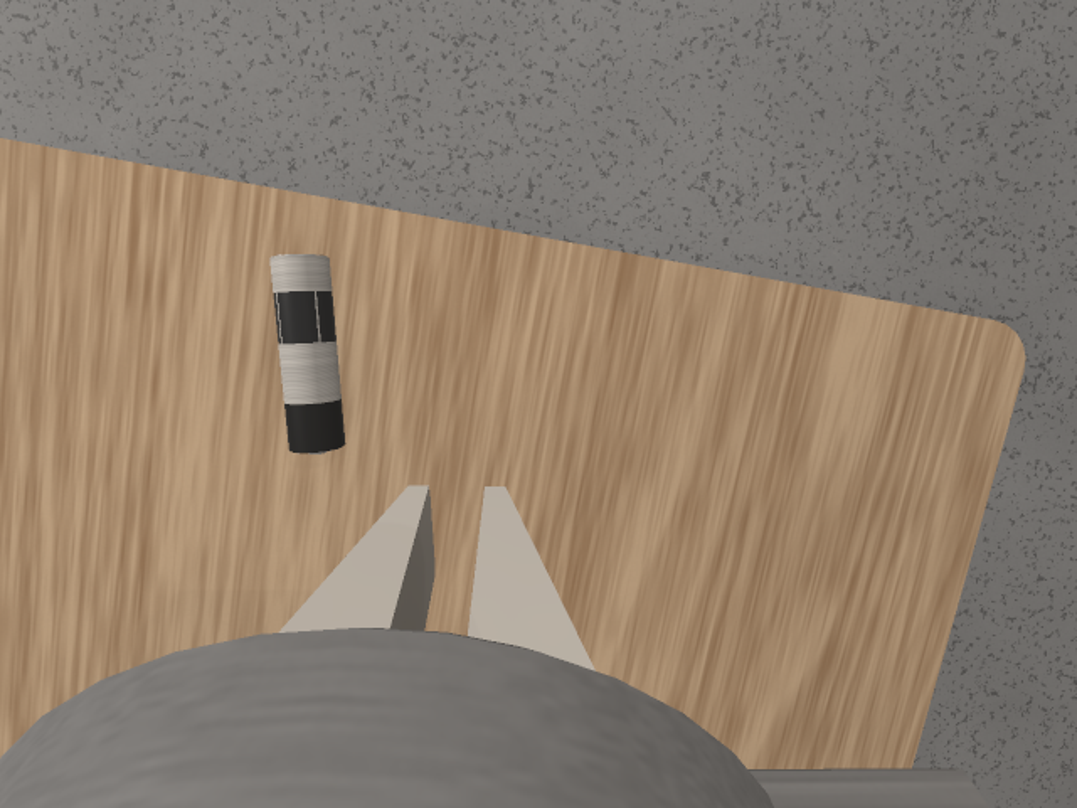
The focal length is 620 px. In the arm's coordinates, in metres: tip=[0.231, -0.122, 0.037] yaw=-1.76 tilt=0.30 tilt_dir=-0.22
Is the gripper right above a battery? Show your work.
Battery: pixel (308, 352)
Where the gripper would land: (485, 435)
Offset right in the image: about -0.043 m
Offset up in the image: about 0.024 m
Image right, in the arm's axes = (cos(yaw), sin(yaw)) = (cos(-1.76), sin(-1.76)) = (-0.188, -0.982)
Image up, in the arm's axes = (-sin(yaw), cos(yaw)) = (0.982, -0.188)
Move = offset right * image right + offset up * image up = -0.043 * (-0.188, -0.982) + 0.024 * (0.982, -0.188) = (0.032, 0.038) m
Goal = tip + move = (0.231, -0.122) + (0.032, 0.038) = (0.263, -0.084) m
Length of the move = sqrt(0.032^2 + 0.038^2) = 0.050 m
Lined up (within 0.02 m)? 0.050 >= 0.02, so no
